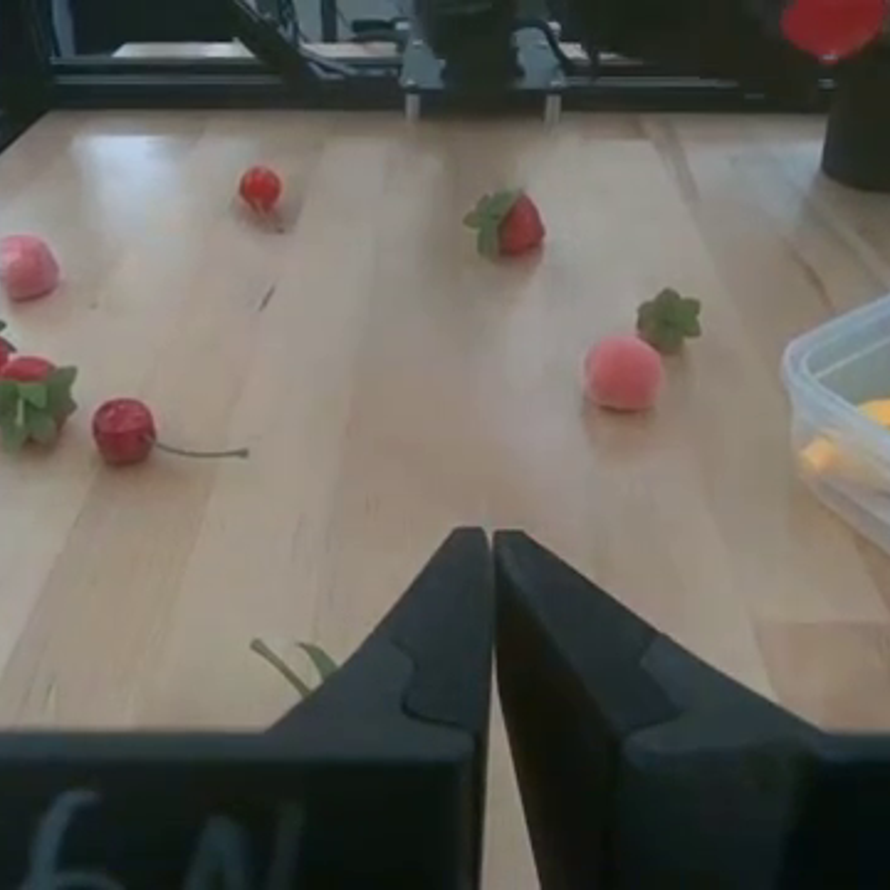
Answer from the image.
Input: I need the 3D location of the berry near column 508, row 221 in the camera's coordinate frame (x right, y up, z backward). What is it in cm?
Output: (4.9, 12.3, -43.8)
